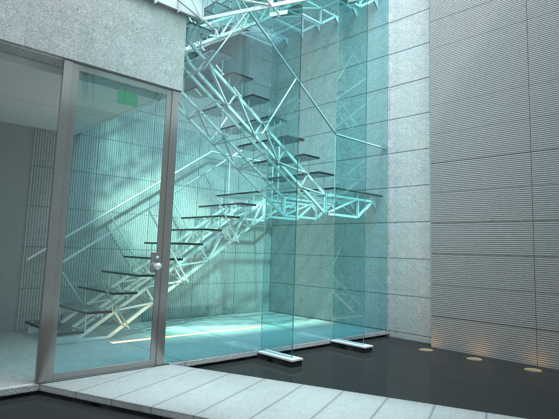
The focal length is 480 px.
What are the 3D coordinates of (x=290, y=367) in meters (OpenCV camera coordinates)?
(0.09, 1.37, 3.78)

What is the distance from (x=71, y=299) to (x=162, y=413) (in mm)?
1028

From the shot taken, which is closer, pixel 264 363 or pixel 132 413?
pixel 132 413

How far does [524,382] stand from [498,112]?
242 centimetres

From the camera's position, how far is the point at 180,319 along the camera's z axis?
3.63 meters

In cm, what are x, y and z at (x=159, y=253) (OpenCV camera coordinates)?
(-88, 44, 355)

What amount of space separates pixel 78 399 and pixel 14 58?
7.09 feet

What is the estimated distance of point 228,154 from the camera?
4043 millimetres

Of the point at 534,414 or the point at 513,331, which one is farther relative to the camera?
the point at 513,331

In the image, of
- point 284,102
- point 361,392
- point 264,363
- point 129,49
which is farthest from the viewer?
point 284,102

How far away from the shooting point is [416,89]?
5.49 meters

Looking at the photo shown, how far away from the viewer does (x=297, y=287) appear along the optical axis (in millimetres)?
4501

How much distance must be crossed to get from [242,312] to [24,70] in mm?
2432

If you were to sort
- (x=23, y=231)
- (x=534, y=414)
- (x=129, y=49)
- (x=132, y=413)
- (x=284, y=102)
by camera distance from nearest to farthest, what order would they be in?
(x=132, y=413), (x=534, y=414), (x=129, y=49), (x=284, y=102), (x=23, y=231)

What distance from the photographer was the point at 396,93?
568cm

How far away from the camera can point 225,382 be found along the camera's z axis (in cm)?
308

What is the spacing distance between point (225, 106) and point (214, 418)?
2473mm

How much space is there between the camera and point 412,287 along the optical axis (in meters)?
5.26

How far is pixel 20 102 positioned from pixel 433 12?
164 inches

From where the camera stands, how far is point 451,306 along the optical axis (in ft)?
15.5

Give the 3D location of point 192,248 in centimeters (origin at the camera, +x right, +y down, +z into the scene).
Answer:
(-67, 43, 374)

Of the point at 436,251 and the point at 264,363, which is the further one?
the point at 436,251

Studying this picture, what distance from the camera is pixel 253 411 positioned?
8.34 ft
